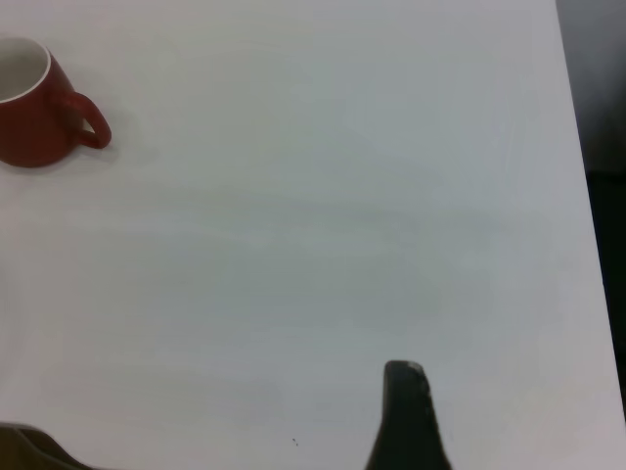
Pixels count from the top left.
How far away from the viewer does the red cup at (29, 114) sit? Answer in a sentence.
It's about 49.4 cm away.
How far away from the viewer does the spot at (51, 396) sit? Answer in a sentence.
It's about 45.4 cm away.
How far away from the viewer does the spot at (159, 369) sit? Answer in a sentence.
It's about 46.5 cm away.
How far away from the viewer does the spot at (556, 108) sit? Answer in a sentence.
It's about 59.7 cm away.
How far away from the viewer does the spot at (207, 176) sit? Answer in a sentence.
It's about 55.3 cm away.
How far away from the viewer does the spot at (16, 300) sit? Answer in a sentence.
It's about 49.2 cm away.
